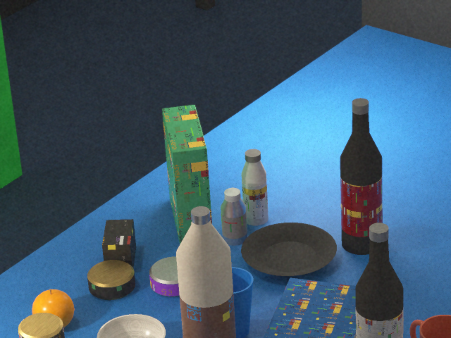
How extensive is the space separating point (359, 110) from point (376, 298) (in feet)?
1.435

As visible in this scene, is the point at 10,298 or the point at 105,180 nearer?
the point at 10,298

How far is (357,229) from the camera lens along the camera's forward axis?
2956 millimetres

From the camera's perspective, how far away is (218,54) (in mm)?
5475

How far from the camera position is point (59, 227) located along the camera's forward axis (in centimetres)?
460.7

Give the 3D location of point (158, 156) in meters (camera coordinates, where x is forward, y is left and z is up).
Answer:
(4.915, 0.202, 0.037)

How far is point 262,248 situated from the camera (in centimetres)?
300.6

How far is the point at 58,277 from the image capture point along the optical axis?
117.11 inches

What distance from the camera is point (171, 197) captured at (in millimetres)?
3117

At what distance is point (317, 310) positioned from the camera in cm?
279.7

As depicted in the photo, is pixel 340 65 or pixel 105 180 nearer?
pixel 340 65

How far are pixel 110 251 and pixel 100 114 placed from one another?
224.3 centimetres

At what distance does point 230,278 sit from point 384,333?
262 millimetres

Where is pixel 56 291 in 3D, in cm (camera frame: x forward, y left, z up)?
(281.9, 29.4, -21.4)

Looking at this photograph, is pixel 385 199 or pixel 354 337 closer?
pixel 354 337

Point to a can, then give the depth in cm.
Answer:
(111, 279), 289.6 cm

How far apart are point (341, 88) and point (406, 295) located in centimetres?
78.4

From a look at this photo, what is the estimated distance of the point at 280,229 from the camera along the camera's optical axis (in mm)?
3041
